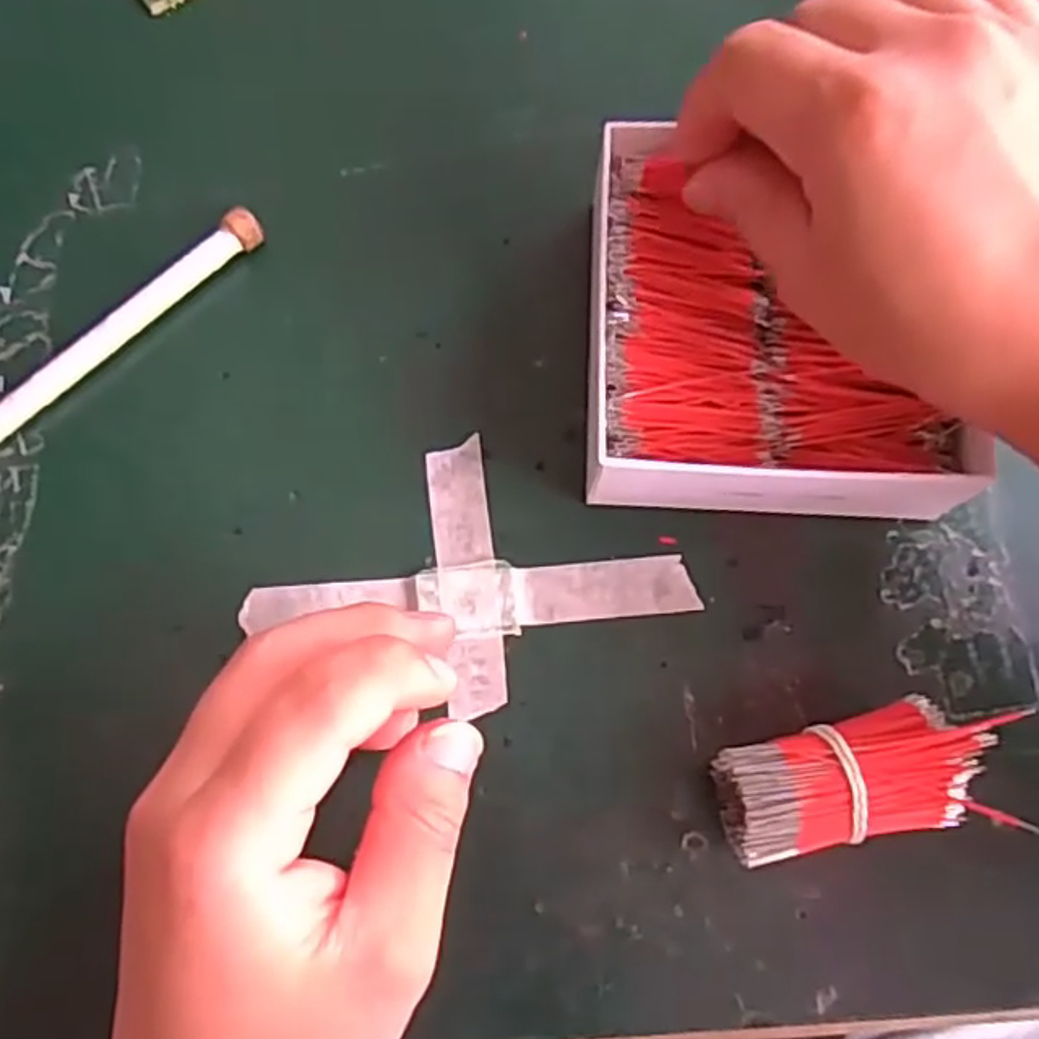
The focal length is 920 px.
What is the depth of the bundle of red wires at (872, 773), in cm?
25.9
